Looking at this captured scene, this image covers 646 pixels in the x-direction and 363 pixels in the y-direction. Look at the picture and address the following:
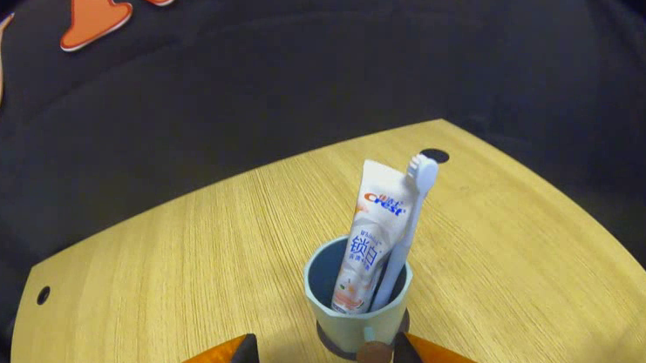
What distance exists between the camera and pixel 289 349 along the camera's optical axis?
0.243 meters

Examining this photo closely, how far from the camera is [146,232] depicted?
0.435 m

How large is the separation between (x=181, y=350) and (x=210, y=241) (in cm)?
20.0

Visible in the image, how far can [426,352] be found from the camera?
10.5 centimetres

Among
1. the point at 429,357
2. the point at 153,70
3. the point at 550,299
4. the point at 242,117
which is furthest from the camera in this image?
the point at 242,117

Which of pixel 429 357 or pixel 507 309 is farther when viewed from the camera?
pixel 507 309

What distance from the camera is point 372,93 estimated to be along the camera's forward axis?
0.462m

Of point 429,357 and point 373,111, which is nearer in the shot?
point 429,357

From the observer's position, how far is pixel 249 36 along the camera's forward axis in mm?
336

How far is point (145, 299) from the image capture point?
31.6 centimetres

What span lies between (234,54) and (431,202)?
0.368 m

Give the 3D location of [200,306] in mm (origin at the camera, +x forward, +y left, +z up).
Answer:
(302, 161, -178)

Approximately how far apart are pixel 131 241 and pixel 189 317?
0.793 ft

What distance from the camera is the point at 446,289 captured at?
0.271 metres

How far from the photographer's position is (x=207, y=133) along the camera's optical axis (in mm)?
406

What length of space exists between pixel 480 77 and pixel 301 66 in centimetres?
33.5

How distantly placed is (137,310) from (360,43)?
0.573 m

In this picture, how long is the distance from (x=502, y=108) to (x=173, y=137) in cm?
61.7

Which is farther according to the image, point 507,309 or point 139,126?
point 139,126

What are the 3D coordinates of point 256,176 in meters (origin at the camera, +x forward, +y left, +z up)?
(0.513, 0.123, 0.014)

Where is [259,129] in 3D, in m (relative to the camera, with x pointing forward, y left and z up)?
(0.437, 0.101, 0.099)

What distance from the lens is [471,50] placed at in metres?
0.403

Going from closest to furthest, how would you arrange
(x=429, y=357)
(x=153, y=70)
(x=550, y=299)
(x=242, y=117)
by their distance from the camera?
(x=429, y=357)
(x=550, y=299)
(x=153, y=70)
(x=242, y=117)
